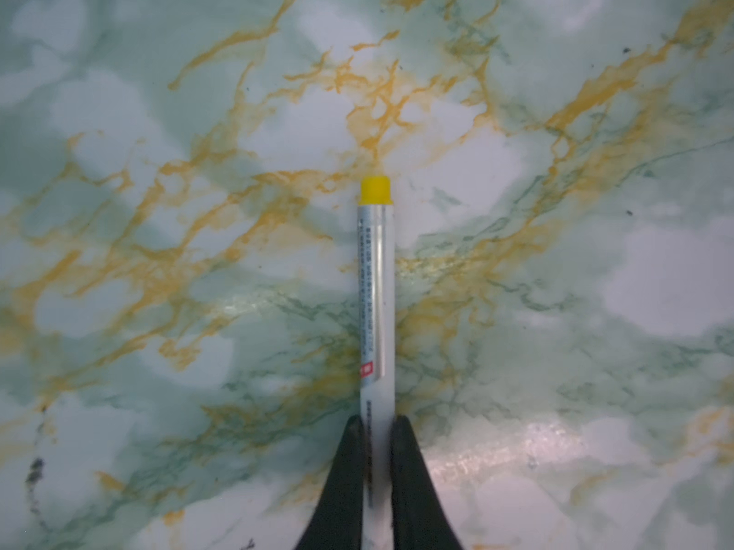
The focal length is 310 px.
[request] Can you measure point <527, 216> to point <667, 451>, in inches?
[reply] It comes to 4 in.
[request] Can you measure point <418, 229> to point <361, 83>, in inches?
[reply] It comes to 2 in.
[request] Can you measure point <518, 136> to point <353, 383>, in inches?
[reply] It comes to 4 in.
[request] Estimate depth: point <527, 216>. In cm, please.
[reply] The camera is 10 cm from point <527, 216>.
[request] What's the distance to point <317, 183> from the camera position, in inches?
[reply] Roughly 4 in.
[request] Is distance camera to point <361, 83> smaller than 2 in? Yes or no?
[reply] No.
